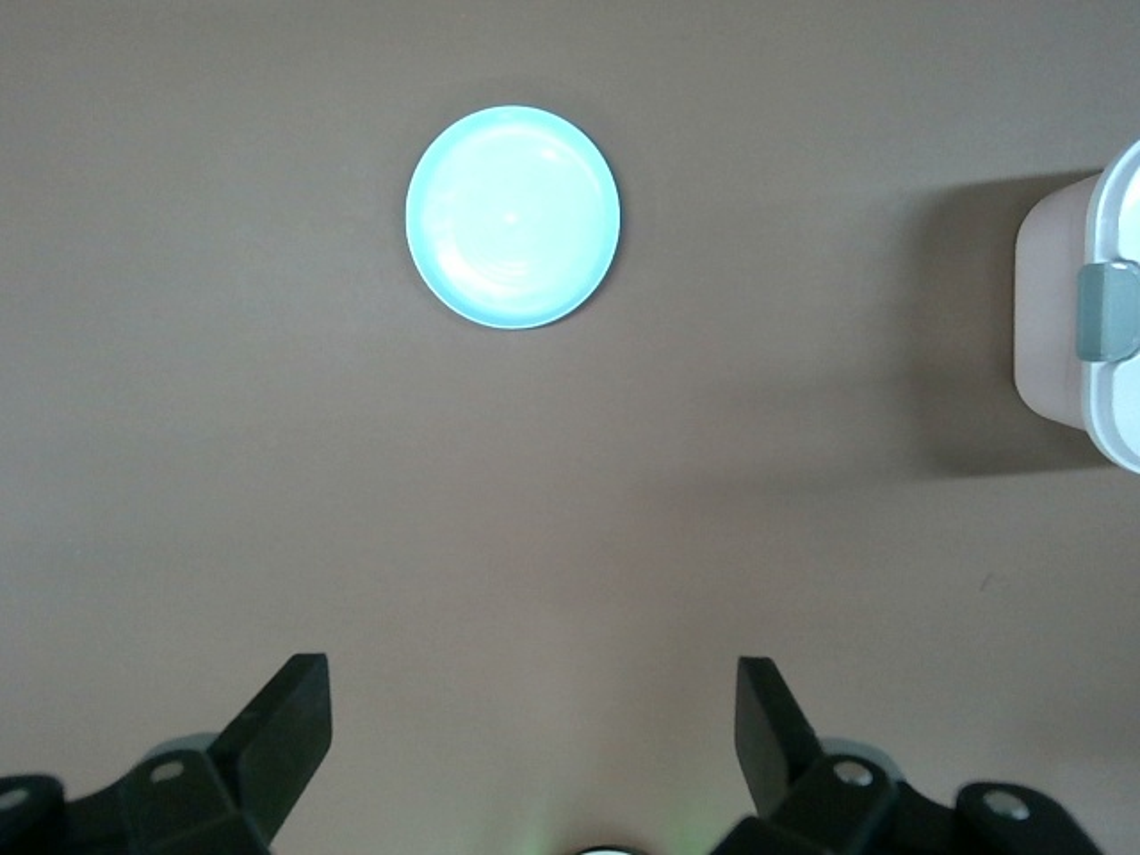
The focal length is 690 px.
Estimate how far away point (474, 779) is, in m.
0.702
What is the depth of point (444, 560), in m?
0.664
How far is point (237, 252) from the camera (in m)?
0.623
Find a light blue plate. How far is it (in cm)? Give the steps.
Position in the image: (512, 195)
Edges: (513, 105), (513, 328)
Apparent size = 328 - 105 = 223 px
Physical size ≈ 18.6 cm
Depth = focal length * physical size / apparent size = 690 * 18.6 / 223 = 57.6 cm
